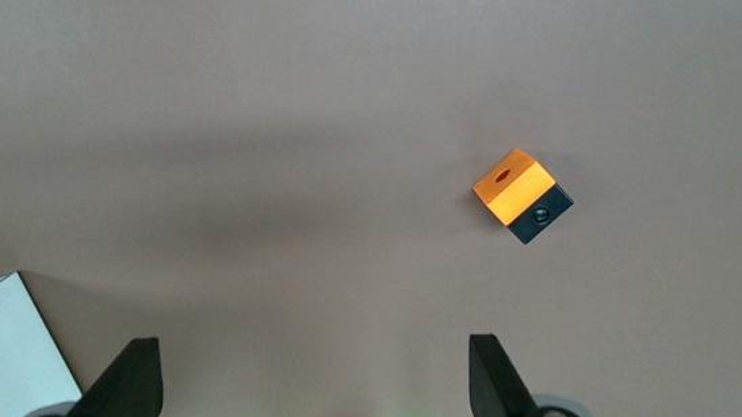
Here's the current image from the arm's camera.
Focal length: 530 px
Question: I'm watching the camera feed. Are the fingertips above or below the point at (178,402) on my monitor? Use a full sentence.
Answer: The fingertips appear above the point at (178,402) in the image.

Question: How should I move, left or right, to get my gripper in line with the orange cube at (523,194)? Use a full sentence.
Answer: Measured against the claw, the orange cube at (523,194) lies right.

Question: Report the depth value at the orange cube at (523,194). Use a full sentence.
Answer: The depth of the orange cube at (523,194) is 22.2 inches.

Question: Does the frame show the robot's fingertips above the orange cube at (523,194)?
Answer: No.

